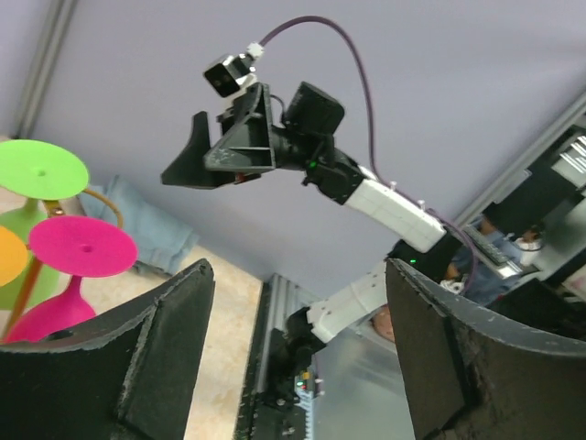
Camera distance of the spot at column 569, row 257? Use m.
4.049 m

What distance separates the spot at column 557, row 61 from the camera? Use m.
0.751 m

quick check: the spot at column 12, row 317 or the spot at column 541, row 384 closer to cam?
the spot at column 541, row 384

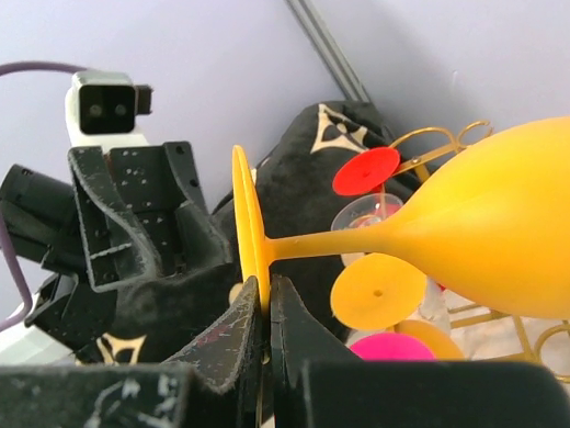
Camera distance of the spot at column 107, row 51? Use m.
0.683 m

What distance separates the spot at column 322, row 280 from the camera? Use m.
0.692 m

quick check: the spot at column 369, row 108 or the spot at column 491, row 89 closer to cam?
the spot at column 491, row 89

